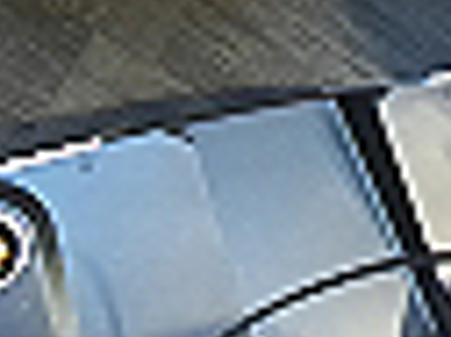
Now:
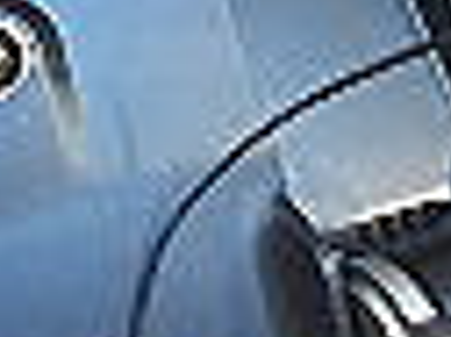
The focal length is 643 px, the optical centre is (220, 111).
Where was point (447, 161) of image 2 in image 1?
[397, 320]
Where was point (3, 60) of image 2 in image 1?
[4, 254]
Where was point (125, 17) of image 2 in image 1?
[113, 201]
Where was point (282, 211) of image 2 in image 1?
out of view
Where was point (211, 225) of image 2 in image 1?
out of view
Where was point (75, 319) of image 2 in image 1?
out of view
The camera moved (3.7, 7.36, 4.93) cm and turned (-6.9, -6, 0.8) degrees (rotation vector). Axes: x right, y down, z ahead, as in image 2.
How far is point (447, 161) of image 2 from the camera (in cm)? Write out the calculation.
In image 1: (397, 320)
Lens distortion: small
Without the rotation = (397, 320) rotated by (6.9, 6, -0.8) degrees = (467, 240)
Shift in y = 240 - 161 = 79 px
Pixels from centre = 240 - 111 = 129 px
Depth = (focal length * move down - pixels from centre * move ahead) / shift = (643 * 7.36 - 129 * 4.93) / 79 = (4732.48 - 635.97) / 79 = 4096.51 / 79 = 51.9 cm
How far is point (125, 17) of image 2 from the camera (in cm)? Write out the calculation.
In image 1: (113, 201)
Lens distortion: small
Without the rotation = (113, 201) rotated by (6.9, 6, -0.8) degrees = (183, 123)
Shift in y = 123 - 17 = 106 px
Pixels from centre = 123 - 111 = 12 px
Depth = (focal length * move down - pixels from centre * move ahead) / shift = (643 * 7.36 - 12 * 4.93) / 106 = (4732.48 - 59.16) / 106 = 4673.32 / 106 = 44.1 cm
